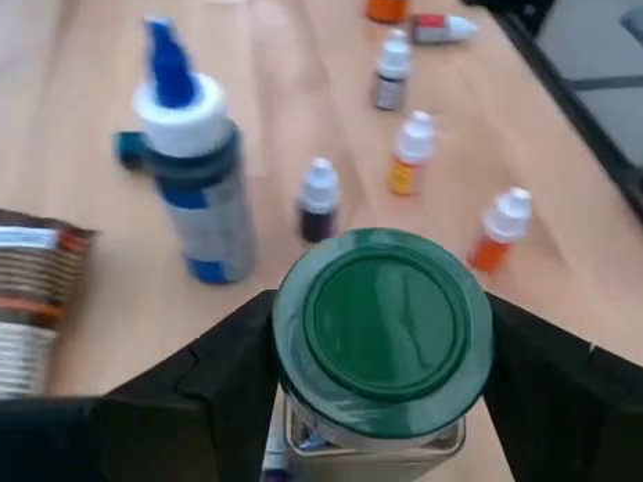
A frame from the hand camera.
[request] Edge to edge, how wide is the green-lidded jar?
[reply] 43 millimeters.
